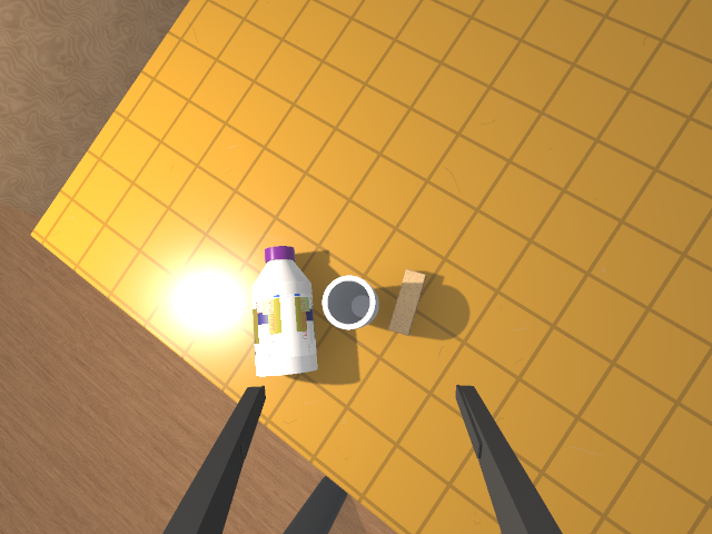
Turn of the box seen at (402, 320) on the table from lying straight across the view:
72°
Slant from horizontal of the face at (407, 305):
0°
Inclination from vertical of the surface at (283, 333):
73°
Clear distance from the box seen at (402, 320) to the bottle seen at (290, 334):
7.2 cm
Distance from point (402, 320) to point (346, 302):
5.9 cm
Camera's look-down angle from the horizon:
77°
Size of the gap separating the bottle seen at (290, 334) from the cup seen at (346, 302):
2.4 cm
